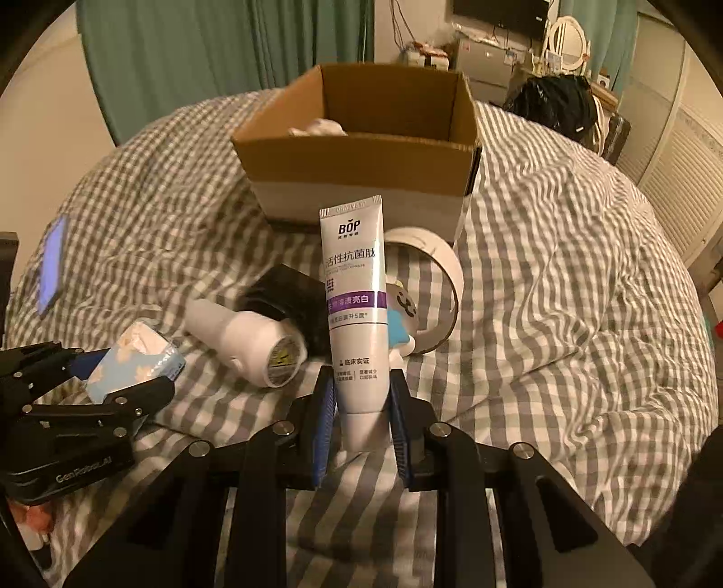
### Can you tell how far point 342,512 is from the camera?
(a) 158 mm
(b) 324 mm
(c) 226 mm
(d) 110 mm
d

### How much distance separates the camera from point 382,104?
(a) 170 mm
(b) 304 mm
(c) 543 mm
b

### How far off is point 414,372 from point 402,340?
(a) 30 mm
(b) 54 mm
a

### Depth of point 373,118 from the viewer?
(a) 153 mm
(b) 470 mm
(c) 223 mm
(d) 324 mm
d

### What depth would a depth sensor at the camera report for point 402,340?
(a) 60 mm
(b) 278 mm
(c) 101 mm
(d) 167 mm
d

